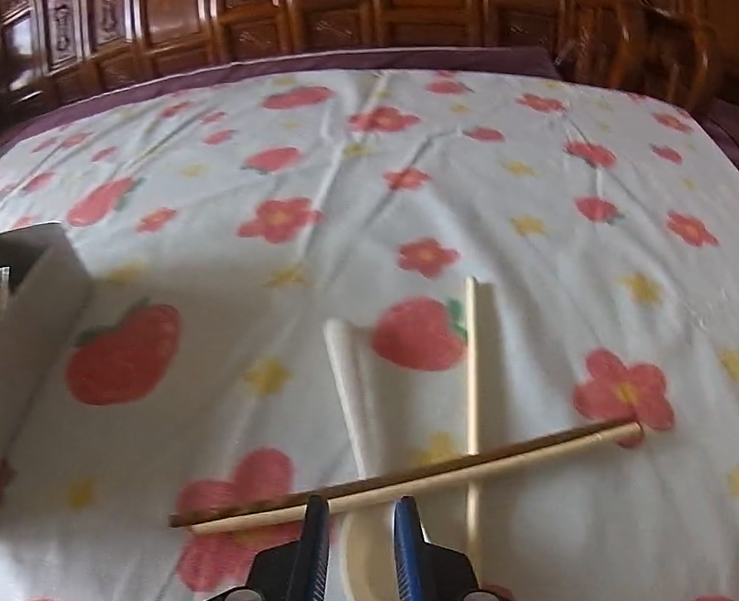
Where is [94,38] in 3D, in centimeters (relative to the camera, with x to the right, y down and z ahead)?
(-85.8, -90.4, 117.4)

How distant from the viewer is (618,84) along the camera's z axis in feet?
1.900

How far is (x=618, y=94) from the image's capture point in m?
0.514

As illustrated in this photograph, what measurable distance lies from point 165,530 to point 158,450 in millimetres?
41

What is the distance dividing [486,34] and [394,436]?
3.751ft

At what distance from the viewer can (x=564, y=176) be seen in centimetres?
34.7

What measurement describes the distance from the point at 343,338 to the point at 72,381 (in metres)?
0.163

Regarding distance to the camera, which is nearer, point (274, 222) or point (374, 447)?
point (374, 447)

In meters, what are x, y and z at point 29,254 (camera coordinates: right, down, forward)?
(-0.254, -0.049, 0.291)

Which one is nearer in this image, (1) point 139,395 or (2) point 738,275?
(1) point 139,395

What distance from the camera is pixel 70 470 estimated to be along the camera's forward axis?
0.193 meters

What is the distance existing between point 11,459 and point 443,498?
0.235m

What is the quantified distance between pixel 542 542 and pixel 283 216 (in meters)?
0.261

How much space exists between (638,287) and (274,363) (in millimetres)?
215

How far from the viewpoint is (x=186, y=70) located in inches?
47.04

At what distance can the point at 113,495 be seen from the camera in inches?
7.21

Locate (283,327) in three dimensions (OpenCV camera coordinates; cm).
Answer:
(-4.5, 1.4, 24.9)

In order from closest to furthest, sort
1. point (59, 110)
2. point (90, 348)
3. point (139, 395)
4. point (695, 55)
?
point (139, 395), point (90, 348), point (695, 55), point (59, 110)

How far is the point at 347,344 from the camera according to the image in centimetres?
23.6

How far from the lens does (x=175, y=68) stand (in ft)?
3.979

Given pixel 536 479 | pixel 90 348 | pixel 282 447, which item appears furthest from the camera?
pixel 90 348

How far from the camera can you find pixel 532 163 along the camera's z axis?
1.194 feet

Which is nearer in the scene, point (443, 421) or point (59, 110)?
point (443, 421)
